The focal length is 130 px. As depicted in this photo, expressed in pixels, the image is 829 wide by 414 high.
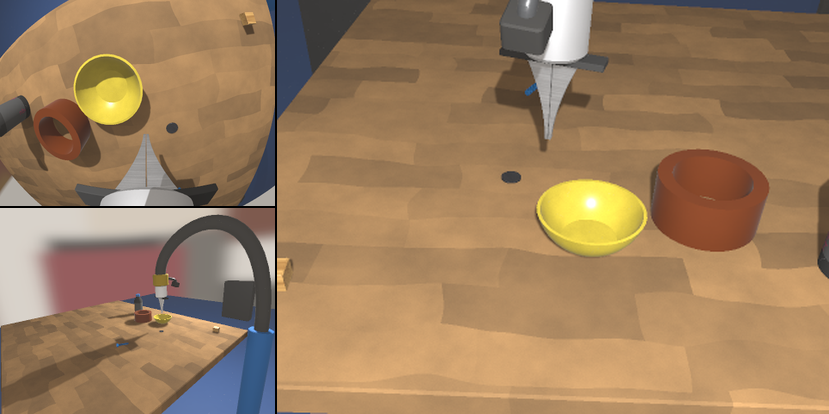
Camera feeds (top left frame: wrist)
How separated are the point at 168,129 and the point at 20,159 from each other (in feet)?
1.661

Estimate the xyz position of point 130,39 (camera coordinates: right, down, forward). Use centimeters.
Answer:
(-1.2, -9.5, 17.7)

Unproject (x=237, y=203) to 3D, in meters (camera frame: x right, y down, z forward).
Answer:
(0.471, 0.496, 0.356)

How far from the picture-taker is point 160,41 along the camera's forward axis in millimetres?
176

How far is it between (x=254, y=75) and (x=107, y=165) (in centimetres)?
36.7

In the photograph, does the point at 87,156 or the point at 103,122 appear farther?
the point at 87,156

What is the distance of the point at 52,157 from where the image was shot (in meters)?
0.271

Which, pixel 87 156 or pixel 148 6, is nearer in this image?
pixel 148 6

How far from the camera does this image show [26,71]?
0.200m

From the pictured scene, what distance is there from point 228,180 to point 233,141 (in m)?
0.170

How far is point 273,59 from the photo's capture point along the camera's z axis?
6.21 inches

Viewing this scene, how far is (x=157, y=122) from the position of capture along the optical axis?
0.719ft

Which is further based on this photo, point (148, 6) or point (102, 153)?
point (102, 153)

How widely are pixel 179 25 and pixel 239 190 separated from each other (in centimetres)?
58.5

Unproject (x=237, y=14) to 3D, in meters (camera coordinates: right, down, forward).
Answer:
(0.171, -0.161, 0.143)

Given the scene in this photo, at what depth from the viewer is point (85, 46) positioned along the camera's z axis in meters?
0.183

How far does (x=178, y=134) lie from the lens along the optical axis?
0.225m

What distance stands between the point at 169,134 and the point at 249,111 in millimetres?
183

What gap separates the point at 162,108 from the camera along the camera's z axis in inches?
8.29

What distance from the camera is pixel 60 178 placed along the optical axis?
30.2 centimetres

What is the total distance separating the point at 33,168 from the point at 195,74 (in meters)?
0.540
